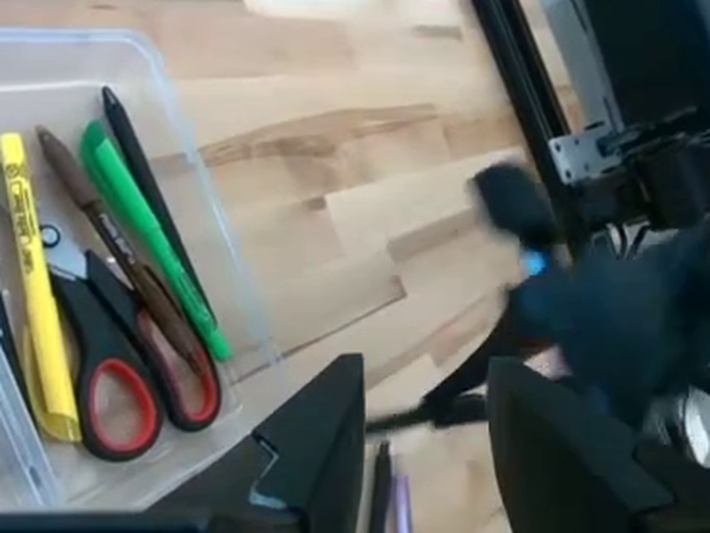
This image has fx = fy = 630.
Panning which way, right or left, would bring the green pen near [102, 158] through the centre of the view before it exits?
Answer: left
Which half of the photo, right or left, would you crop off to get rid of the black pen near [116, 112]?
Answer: left
